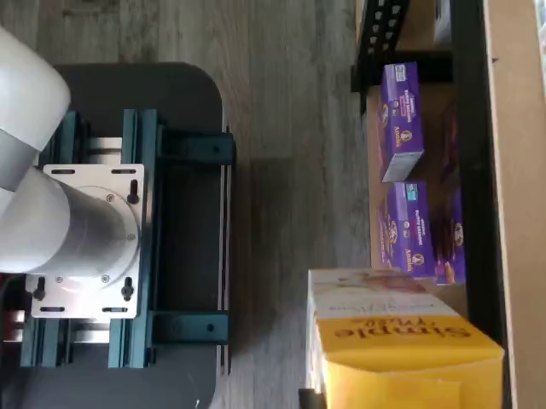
Work out how far the point at (170, 67) is from the point at (417, 18). Report lengths in centimetres. No need to be exact.
=> Approx. 52 centimetres.
Please tell me the depth of the point at (283, 39) as seen from the camera. Report lengths in centimetres. No need to be exact.
=> Approx. 109 centimetres.
For the point at (267, 384) and the point at (103, 206), which is farther from the camera?
=> The point at (267, 384).
Which is farther from the spot the photo was taken from, the point at (365, 66) or the point at (170, 67)?
=> The point at (365, 66).
The point at (417, 18) is less than 200 centimetres from camera, true?
=> Yep.
How far is the point at (31, 308) from me, looking through this camera (centimetres)? No need to be exact.
=> Approx. 62 centimetres.
